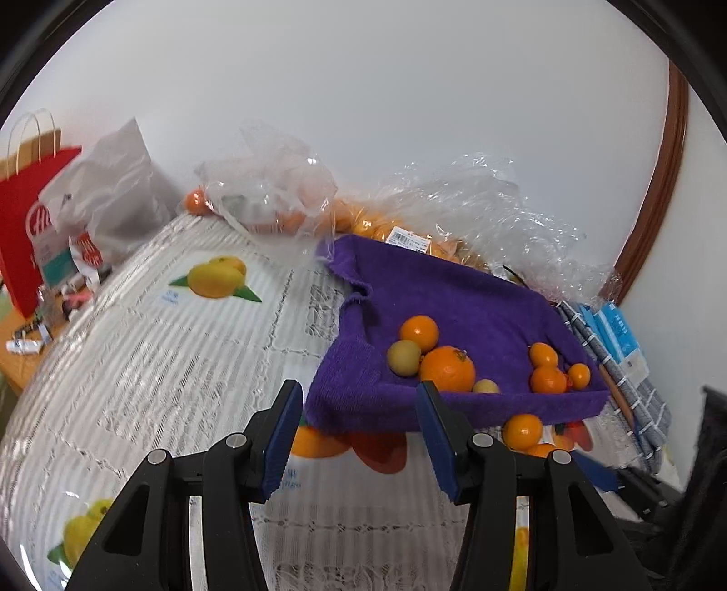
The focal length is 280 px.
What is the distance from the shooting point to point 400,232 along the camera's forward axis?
1.270 ft

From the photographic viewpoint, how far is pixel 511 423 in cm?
18.3

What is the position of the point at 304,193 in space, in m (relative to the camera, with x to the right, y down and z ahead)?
(-0.050, -0.112, 0.235)

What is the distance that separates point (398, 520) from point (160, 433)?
14.5 cm

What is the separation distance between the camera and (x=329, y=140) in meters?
0.38

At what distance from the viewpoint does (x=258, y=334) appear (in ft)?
0.67

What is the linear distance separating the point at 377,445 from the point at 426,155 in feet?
1.41

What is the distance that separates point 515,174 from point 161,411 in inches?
23.31

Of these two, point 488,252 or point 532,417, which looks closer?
point 532,417

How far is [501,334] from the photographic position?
1.010 feet

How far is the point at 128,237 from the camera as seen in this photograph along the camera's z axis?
309 mm

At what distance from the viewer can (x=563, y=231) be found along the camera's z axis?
0.38m

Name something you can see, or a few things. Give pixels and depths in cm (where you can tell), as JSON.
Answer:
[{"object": "green stem nub", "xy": [460, 354], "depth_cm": 19.2}, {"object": "small pale yellow fruit", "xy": [486, 387]}, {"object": "dull yellow-green round fruit", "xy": [404, 357], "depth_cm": 19.8}, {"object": "smaller round orange", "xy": [420, 333], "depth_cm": 22.0}, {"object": "white ribbed fruit-print table cover", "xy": [159, 345], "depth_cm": 16.3}]

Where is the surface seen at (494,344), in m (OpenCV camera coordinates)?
(0.152, 0.032, 0.287)

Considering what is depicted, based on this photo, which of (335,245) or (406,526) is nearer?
(406,526)

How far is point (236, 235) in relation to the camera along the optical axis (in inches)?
11.89

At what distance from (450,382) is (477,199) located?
374mm
